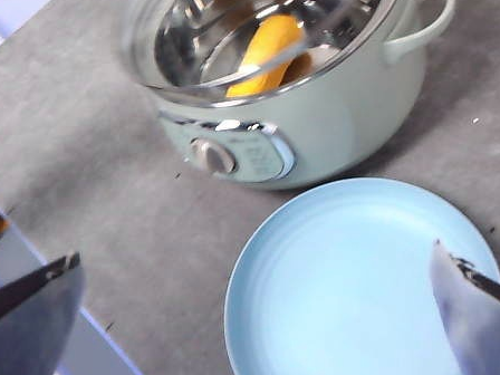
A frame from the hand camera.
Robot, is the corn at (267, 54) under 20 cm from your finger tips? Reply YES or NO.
NO
